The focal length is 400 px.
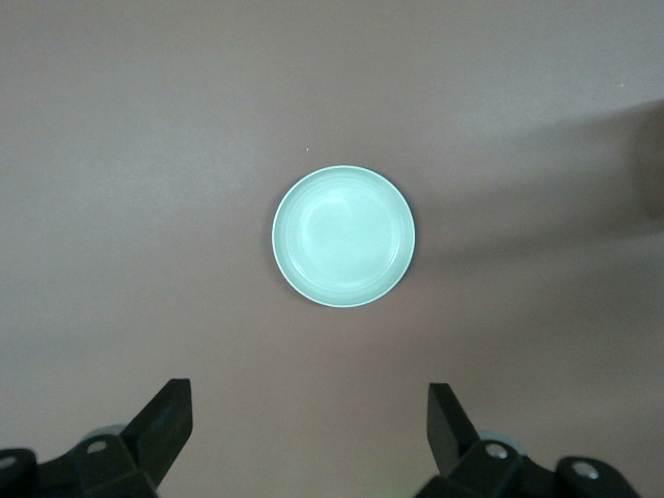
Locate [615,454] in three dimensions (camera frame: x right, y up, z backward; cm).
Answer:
(42.4, -30.3, -60.6)

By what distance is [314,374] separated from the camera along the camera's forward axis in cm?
57.9

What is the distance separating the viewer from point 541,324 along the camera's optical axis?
56.3 centimetres

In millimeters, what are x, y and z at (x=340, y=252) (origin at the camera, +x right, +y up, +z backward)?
(8, 3, -550)

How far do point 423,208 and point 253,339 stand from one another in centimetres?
30.0

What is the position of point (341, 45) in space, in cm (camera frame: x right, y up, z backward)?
(0.9, 26.6, -51.0)

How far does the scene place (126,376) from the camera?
583 mm

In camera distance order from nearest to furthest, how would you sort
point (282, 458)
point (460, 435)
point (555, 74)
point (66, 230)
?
point (460, 435) → point (555, 74) → point (66, 230) → point (282, 458)

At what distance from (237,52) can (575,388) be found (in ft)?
2.16

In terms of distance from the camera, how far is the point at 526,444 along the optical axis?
0.62 metres

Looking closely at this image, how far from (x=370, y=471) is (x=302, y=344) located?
0.22m

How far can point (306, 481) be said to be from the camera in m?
0.60

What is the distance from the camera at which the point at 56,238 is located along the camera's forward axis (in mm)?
554

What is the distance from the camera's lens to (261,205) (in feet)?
1.79

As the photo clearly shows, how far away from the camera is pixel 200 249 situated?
554mm

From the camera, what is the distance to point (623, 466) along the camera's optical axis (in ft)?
2.03

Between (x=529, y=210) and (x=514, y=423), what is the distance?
1.030 feet

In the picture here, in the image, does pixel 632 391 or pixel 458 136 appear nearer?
pixel 458 136

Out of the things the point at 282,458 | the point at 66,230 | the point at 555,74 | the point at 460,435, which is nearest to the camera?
the point at 460,435

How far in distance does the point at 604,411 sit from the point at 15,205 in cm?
88.3

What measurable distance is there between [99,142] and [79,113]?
0.04 metres

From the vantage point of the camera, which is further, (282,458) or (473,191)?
(282,458)

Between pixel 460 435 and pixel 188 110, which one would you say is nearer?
pixel 460 435
